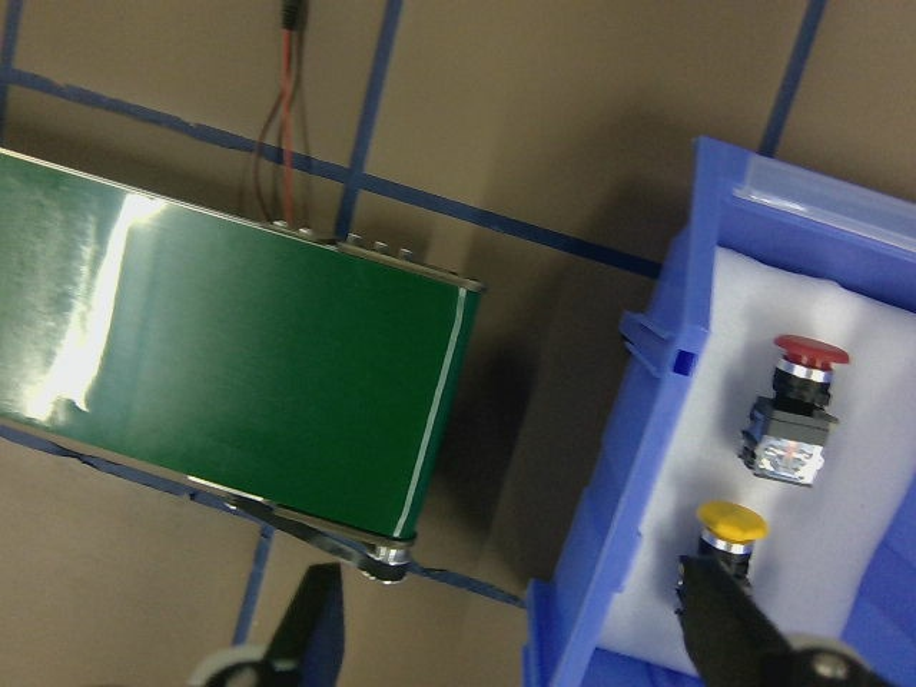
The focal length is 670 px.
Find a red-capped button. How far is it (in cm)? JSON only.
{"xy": [806, 351], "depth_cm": 35.8}
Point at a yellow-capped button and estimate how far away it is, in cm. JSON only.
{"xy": [730, 521], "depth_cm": 38.1}
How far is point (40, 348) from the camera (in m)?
0.381
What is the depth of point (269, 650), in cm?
11.3
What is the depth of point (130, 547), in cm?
47.5
